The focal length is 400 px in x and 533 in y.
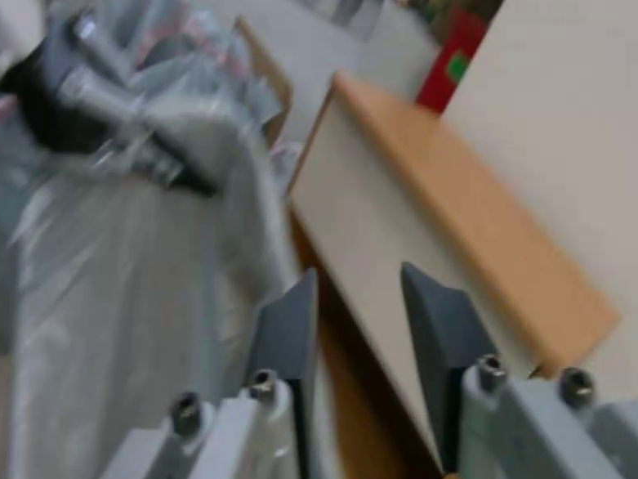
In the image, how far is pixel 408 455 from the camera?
728mm

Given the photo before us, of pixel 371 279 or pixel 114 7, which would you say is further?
pixel 114 7

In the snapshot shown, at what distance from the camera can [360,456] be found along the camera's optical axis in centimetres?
67.3

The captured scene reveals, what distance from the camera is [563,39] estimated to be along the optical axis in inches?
25.65

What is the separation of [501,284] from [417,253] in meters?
0.104

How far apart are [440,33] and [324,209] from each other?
83.1cm

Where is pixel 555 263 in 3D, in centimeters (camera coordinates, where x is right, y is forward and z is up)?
(33.8, 55.3, -2.6)

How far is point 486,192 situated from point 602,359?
275 mm

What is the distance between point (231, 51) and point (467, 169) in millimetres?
654

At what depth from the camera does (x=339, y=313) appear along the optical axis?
0.877 metres

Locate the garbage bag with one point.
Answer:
(142, 288)

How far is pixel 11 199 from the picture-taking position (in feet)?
2.184

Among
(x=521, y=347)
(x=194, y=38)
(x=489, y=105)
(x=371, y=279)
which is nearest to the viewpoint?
(x=521, y=347)

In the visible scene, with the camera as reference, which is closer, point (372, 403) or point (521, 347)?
point (521, 347)

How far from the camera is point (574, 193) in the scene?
0.634m

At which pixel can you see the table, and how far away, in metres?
(469, 206), 0.491 metres

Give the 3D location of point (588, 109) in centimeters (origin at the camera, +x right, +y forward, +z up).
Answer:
(43.2, 62.3, 15.7)

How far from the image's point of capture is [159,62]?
0.910 m

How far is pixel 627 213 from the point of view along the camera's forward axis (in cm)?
58.2
